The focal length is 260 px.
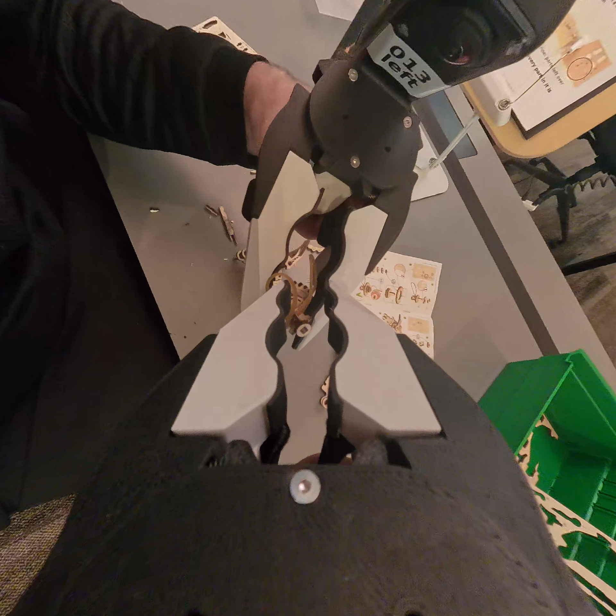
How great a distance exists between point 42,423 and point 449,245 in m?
0.601

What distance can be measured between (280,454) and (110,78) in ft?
1.311

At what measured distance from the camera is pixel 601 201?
211.7 centimetres

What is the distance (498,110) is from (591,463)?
544 millimetres

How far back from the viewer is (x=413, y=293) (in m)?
0.404

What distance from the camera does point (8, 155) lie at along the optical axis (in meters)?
0.252

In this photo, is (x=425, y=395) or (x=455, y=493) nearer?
(x=455, y=493)

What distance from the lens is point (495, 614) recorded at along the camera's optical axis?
0.119 ft

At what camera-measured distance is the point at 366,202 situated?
16.6 cm

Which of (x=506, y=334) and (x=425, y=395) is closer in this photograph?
(x=425, y=395)

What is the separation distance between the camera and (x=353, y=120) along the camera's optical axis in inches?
5.52

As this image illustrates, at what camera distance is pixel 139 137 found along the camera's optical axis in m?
0.252

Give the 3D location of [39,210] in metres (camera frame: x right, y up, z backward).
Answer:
(-0.217, 0.079, -0.209)

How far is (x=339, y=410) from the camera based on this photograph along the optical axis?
7.1 centimetres

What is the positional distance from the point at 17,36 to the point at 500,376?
0.690 metres

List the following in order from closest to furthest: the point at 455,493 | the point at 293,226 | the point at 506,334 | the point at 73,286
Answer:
the point at 455,493, the point at 293,226, the point at 73,286, the point at 506,334

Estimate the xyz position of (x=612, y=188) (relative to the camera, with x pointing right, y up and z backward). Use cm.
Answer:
(262.0, 102.8, -222.2)

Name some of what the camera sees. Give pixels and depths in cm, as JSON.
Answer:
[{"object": "green plastic bin", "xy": [550, 433], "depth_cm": 44.0}, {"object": "dark sleeve", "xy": [150, 83], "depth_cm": 21.8}, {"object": "printed instruction sheet", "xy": [403, 293], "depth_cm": 40.0}, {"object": "grey table", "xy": [483, 300], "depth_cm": 47.0}]
